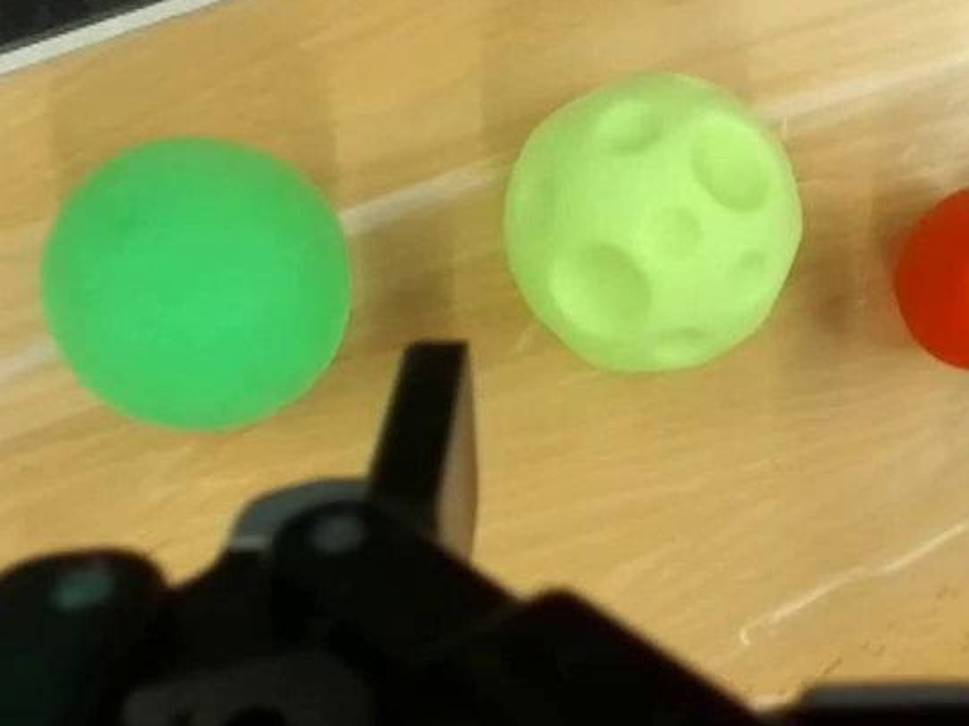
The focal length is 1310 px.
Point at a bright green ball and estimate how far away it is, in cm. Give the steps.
Pixel: (197, 283)
Endpoints: (42, 285), (351, 285)
Span in the image = 351 - 42 = 309 px
Actual span ≈ 5.8 cm
Distance from the camera = focal length × actual span / span in the image = 1310 × 5.8 / 309 = 24.6 cm
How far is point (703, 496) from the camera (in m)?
0.336
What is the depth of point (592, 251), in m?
0.261
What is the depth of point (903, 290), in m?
0.319
